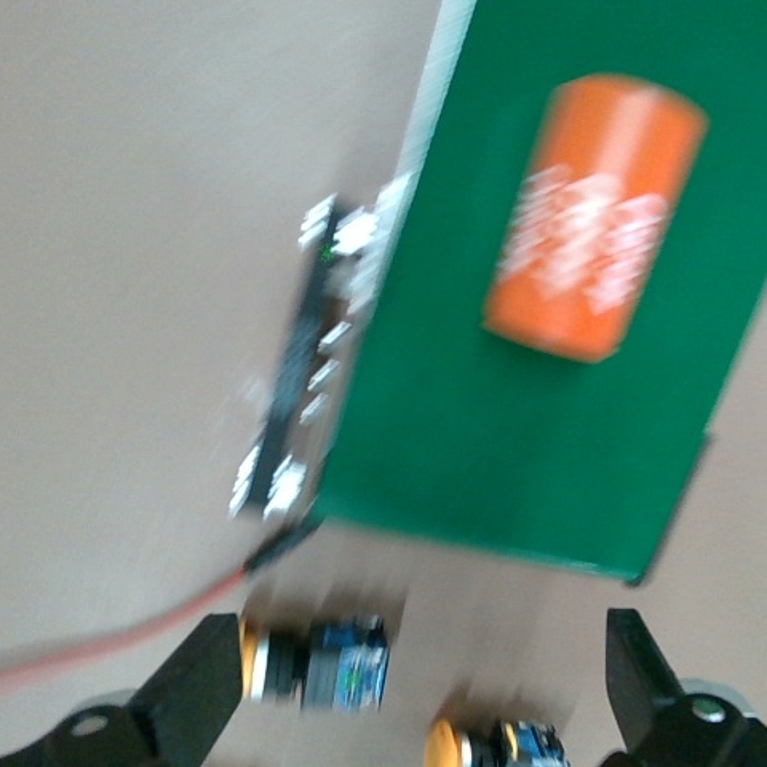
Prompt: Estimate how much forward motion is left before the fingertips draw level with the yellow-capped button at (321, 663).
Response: 13.3 cm

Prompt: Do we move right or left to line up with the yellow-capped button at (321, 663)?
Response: left

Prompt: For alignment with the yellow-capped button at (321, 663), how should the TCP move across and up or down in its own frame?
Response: 6.2 cm to the left, 8.5 cm down

